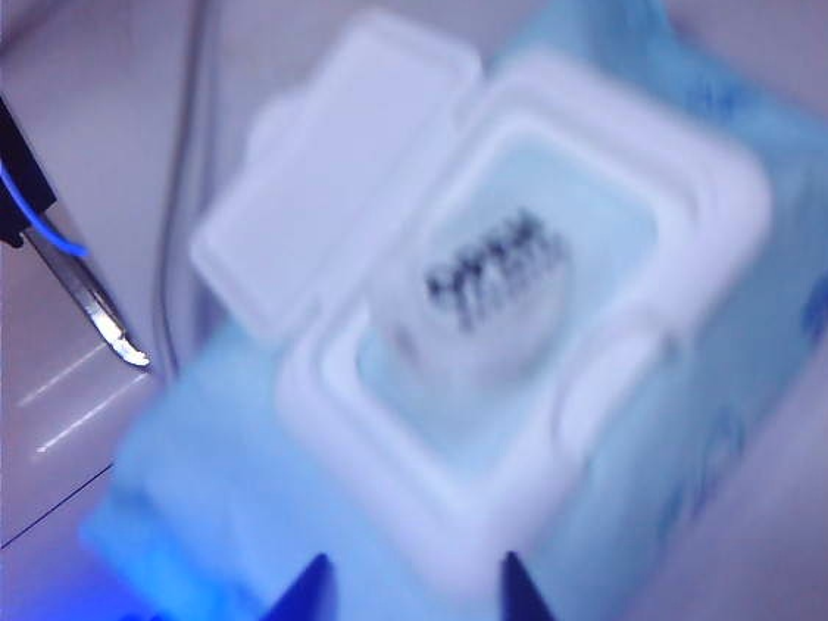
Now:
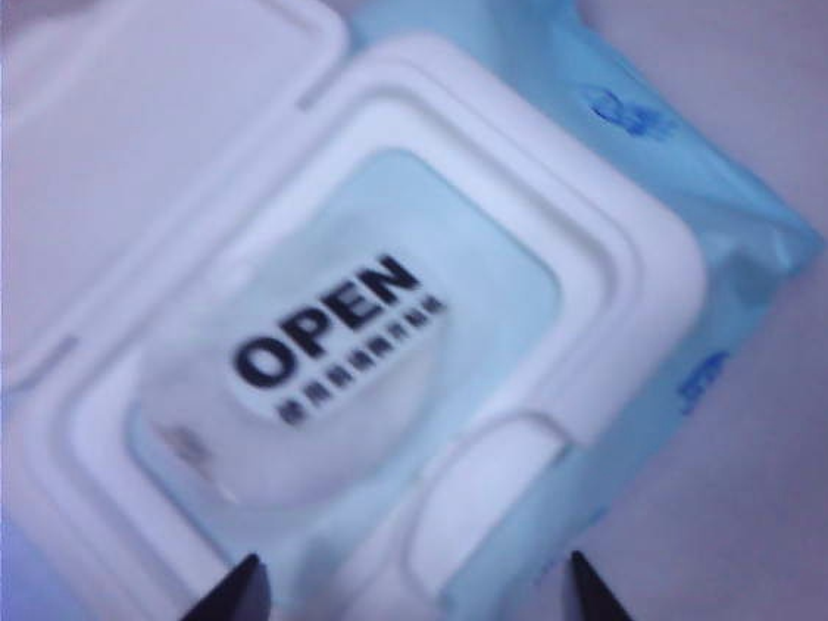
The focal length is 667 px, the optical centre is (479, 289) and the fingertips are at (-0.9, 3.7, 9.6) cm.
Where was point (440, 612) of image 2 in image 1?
[584, 472]
